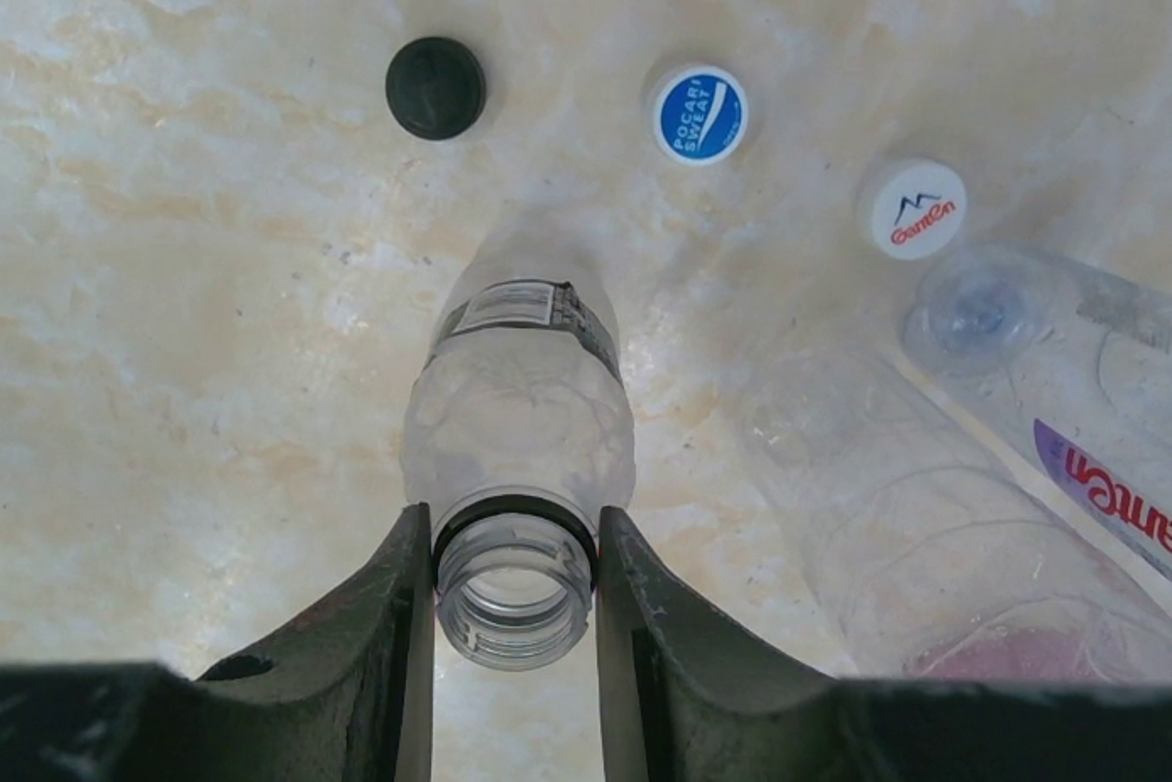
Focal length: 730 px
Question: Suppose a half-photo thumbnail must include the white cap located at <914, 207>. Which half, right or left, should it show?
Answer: Right.

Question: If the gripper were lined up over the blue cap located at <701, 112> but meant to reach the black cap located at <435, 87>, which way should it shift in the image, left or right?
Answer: Left.

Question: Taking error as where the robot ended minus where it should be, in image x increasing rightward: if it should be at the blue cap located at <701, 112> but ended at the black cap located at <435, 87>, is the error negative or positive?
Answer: Negative.

